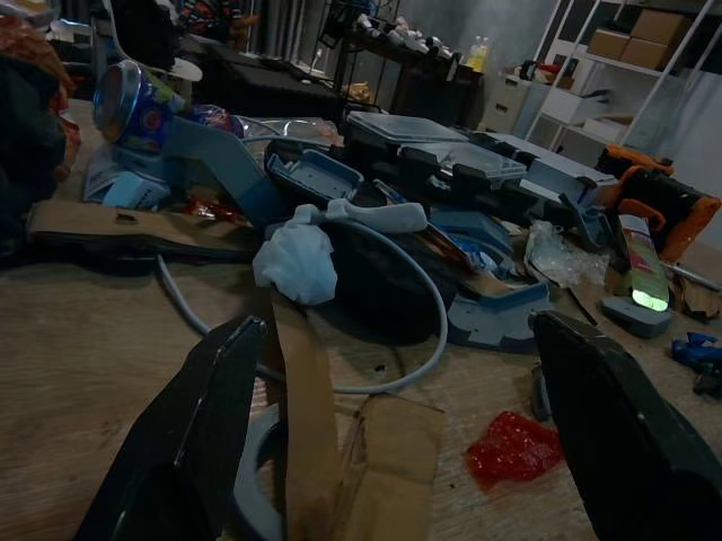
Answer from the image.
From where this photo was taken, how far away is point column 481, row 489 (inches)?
Somewhere near 7.6 inches.
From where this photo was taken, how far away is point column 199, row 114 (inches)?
Somewhere near 14.1 inches.
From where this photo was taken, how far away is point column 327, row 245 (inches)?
Somewhere near 10.2 inches.
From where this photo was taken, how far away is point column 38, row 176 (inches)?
Somewhere near 10.6 inches.
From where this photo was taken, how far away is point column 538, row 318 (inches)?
Somewhere near 4.2 inches.
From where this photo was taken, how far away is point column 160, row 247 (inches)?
Somewhere near 10.6 inches.
